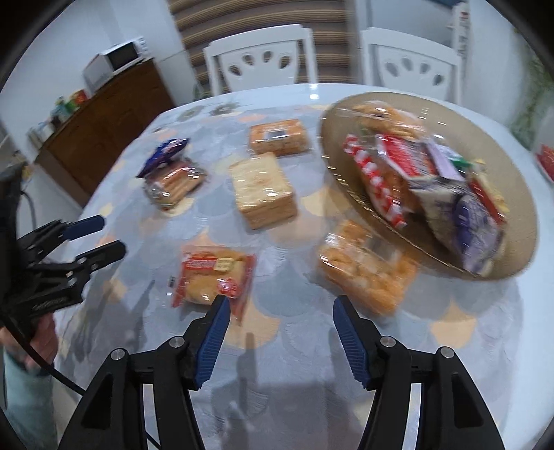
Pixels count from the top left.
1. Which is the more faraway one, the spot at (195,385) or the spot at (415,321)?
spot at (415,321)
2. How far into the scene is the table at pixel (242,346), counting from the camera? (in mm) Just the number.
165
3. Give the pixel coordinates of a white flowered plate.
Not in this picture.
